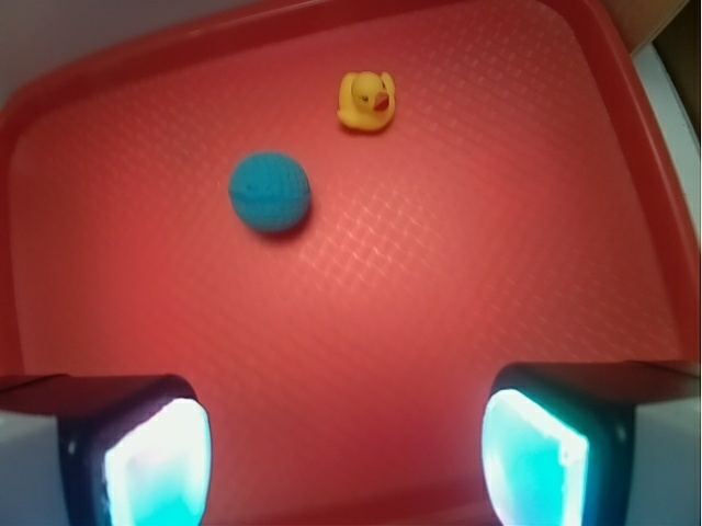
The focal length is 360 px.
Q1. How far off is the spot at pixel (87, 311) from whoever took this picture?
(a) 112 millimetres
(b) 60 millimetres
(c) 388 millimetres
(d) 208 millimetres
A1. (d)

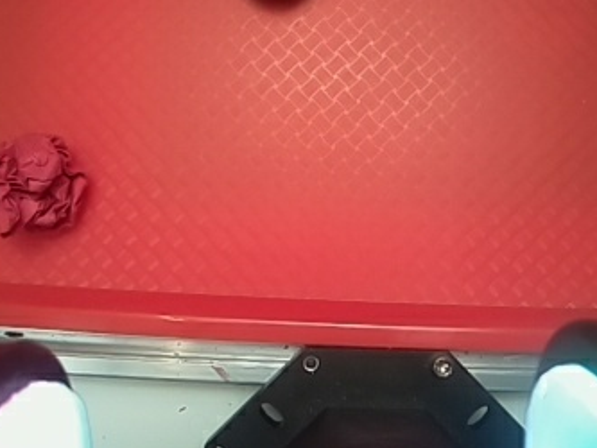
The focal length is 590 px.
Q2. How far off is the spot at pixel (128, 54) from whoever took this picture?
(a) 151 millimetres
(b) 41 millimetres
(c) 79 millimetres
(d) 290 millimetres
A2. (d)

